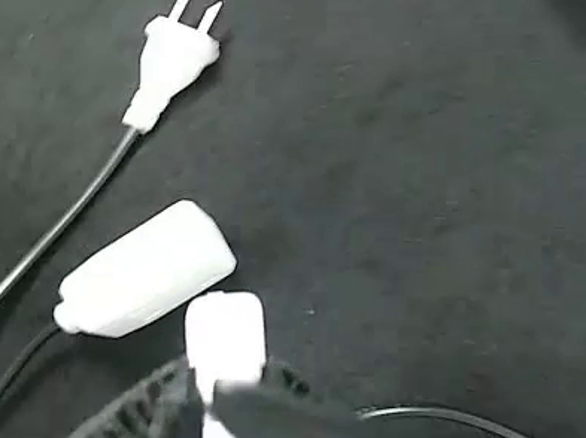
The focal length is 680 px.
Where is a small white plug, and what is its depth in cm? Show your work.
Location: (178, 51)
Opposite edges: (148, 39), (193, 81)
Size in the image = √((193 − 148)² + (81 − 39)²) = 62 px
Actual size ≈ 2.1 cm
Depth = focal length × actual size / size in the image = 680 × 2.1 / 62 = 23.0 cm
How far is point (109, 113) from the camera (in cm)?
24.3
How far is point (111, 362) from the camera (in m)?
0.219
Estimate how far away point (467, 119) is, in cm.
22.9
